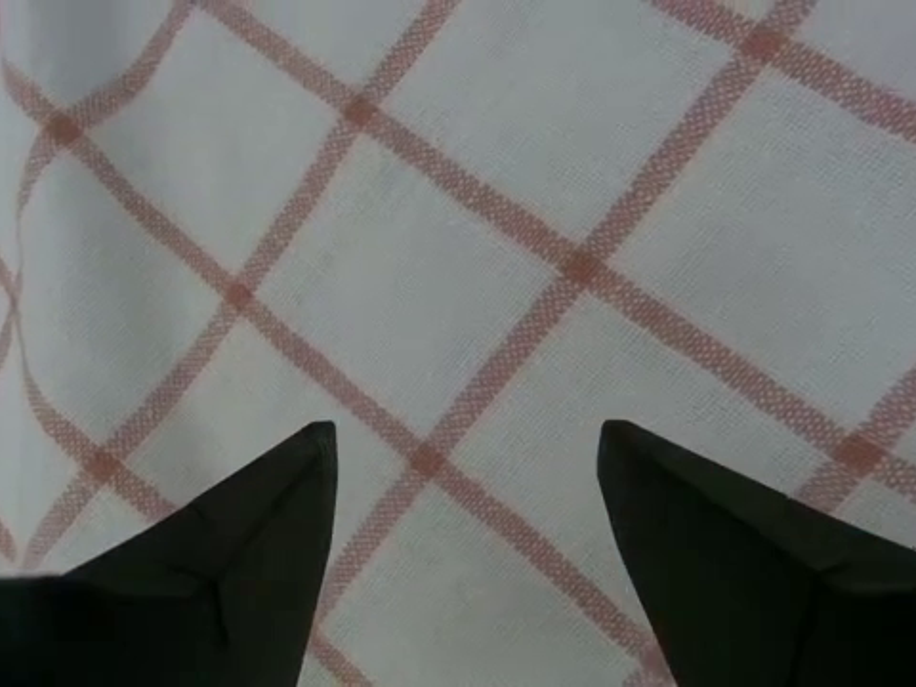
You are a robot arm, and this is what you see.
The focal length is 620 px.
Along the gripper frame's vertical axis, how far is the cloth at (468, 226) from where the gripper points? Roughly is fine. The gripper should go 3 cm up.
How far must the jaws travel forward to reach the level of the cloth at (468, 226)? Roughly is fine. I'd say 5 cm.
